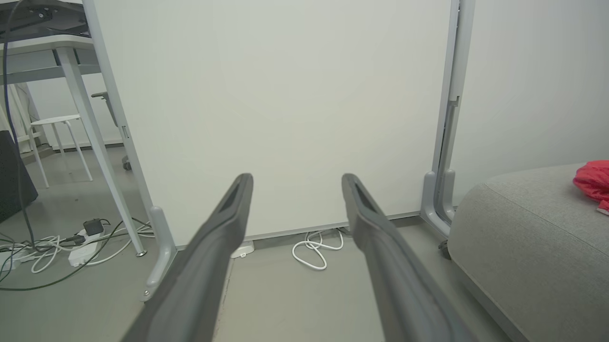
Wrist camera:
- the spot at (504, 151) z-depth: 845 mm
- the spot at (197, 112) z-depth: 658 mm
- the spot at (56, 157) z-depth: 2334 mm
